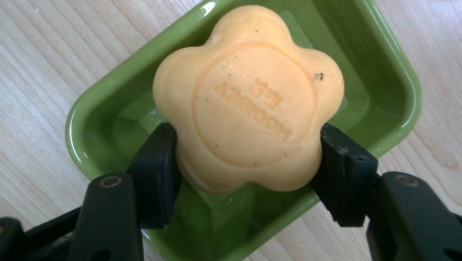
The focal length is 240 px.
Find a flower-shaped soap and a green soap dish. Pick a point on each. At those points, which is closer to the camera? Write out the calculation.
Flower-shaped soap: at (248, 89), depth ≈ 6.6 cm
Green soap dish: at (373, 112), depth ≈ 10.3 cm
Comparison: 6.6 < 10.3
Answer: flower-shaped soap
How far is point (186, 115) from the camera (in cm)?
7.0
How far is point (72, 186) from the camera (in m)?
0.125
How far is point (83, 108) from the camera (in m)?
0.084
